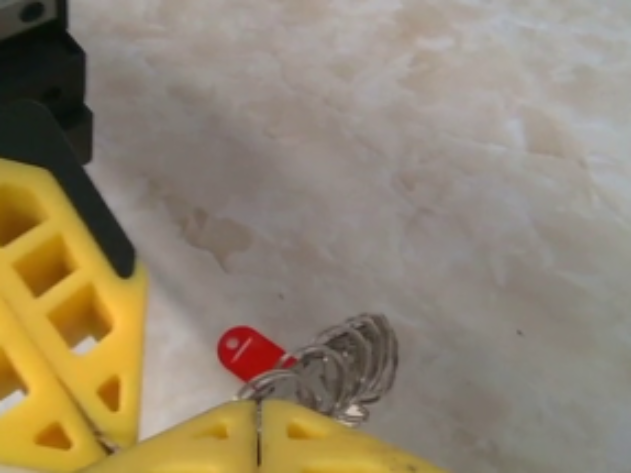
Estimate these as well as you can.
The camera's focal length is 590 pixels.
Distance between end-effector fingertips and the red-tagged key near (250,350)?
0.184 m
